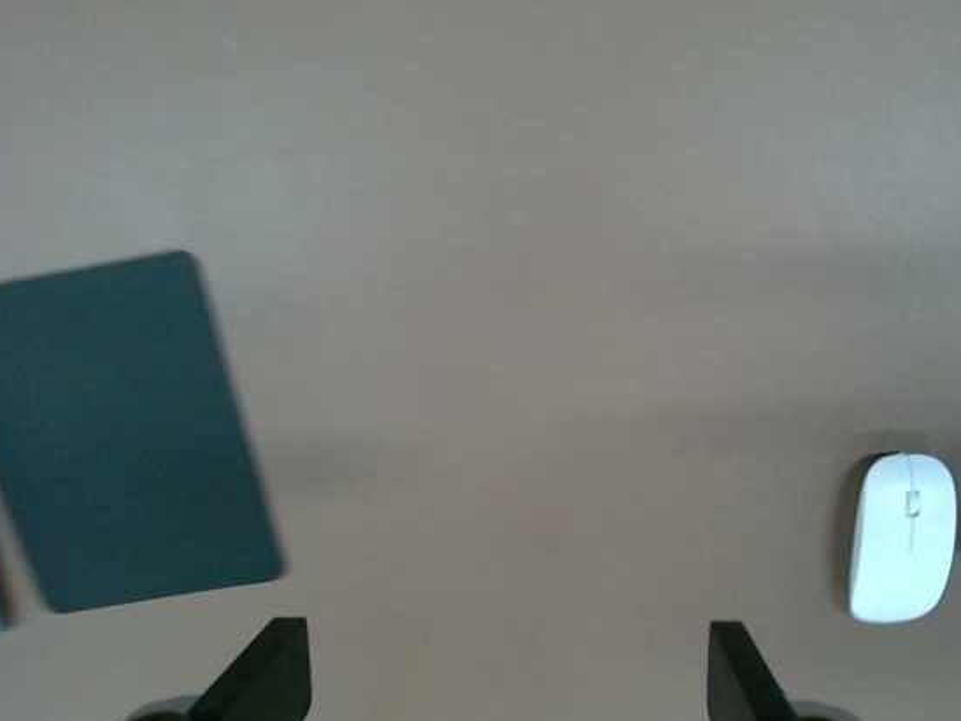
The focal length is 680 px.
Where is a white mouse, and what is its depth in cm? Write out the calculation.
Pixel: (905, 507)
Edge pixels: (856, 534), (952, 544)
Apparent span = √((952 − 856)² + (544 − 534)²) = 97 px
Physical span ≈ 5.8 cm
Distance from the camera = focal length × physical span ÷ apparent span = 680 × 5.8 ÷ 97 = 40.7 cm
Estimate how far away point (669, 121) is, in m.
0.369
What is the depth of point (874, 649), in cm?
45.1
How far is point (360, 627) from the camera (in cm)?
44.0
